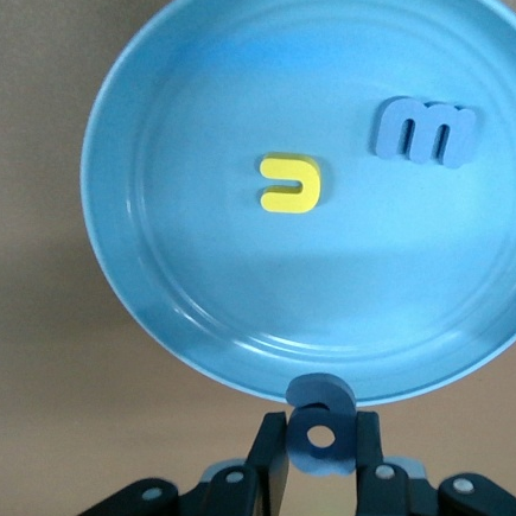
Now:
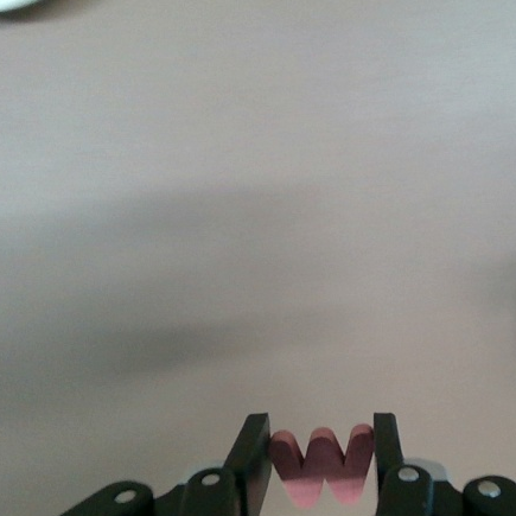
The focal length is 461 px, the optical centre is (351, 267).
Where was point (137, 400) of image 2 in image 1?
out of view
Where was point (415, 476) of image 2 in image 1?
on the gripper
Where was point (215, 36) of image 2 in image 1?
out of view
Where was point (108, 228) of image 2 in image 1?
out of view
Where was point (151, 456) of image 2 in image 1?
out of view
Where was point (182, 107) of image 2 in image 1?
out of view
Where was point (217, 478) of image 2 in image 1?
on the gripper
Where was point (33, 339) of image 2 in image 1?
out of view
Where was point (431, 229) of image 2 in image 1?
out of view
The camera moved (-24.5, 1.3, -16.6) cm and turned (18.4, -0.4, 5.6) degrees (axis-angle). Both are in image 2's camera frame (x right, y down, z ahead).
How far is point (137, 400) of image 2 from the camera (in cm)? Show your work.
Match in image 1: out of view, so can't triangulate
Estimated depth ≈ 37.0 cm
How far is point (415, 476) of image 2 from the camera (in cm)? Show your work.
Match in image 1: it moves with the camera, so can't triangulate
Estimated depth ≈ 11.5 cm
